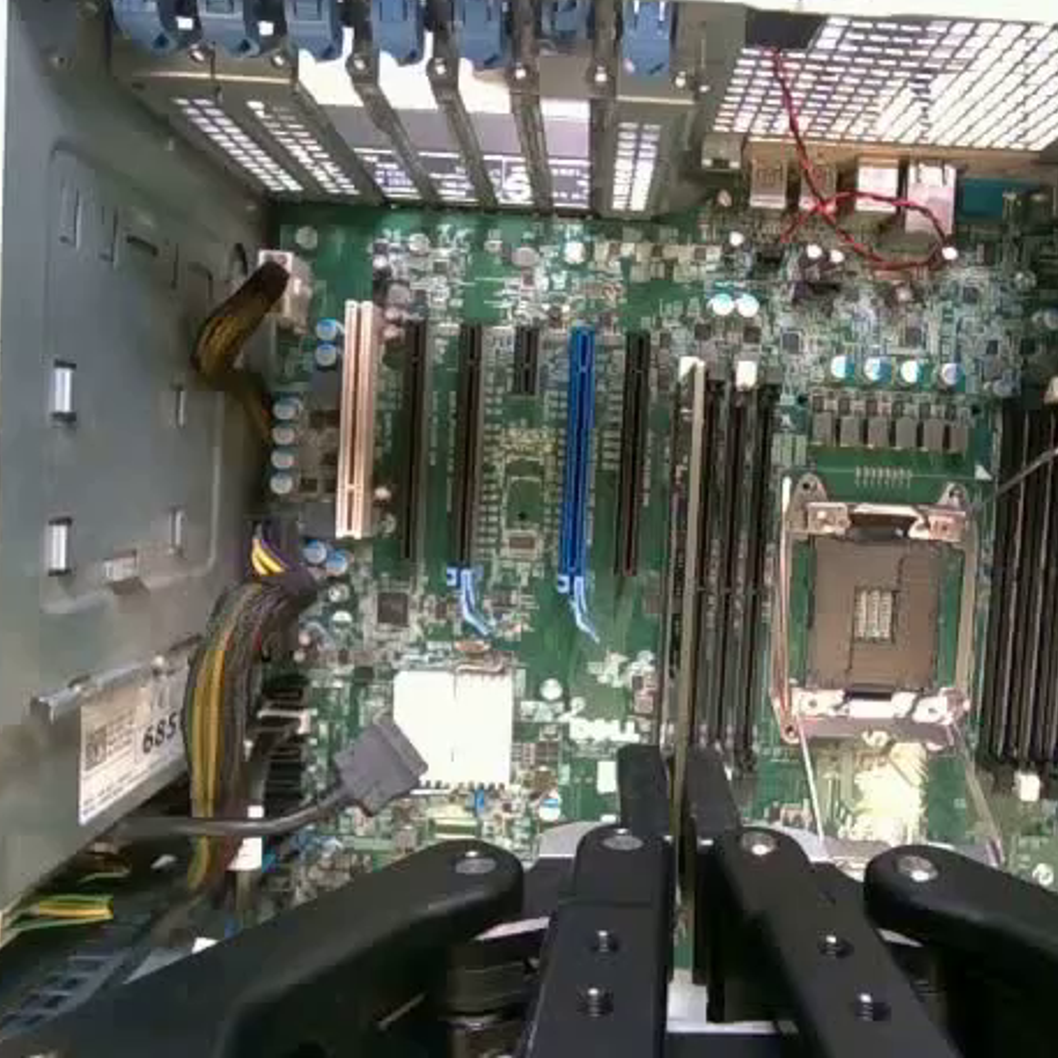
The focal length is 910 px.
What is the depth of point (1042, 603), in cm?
34.5
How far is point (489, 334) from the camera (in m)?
0.339
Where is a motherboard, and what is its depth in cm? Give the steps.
Pixel: (619, 485)
Edges: (301, 549), (1000, 545)
Span in pixels = √((1000 - 301)² + (549 - 545)²) = 699 px
Physical span ≈ 26.2 cm
Depth = focal length × physical span / span in pixels = 910 × 26.2 / 699 = 34.1 cm
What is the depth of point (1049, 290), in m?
0.341
